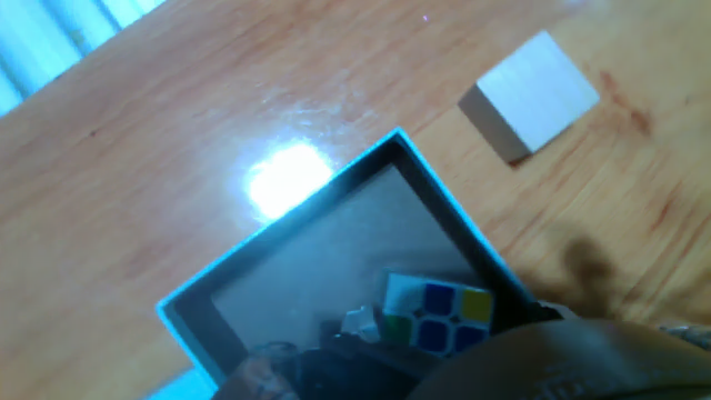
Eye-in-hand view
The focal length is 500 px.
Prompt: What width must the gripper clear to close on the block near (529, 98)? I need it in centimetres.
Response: It's about 6.4 cm across.

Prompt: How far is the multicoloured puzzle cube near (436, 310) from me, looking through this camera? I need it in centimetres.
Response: The multicoloured puzzle cube near (436, 310) sits about 25.5 cm away.

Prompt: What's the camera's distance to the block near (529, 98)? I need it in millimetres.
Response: Approximately 273 mm.

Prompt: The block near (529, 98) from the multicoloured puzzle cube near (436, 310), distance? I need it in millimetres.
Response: Close to 124 mm.

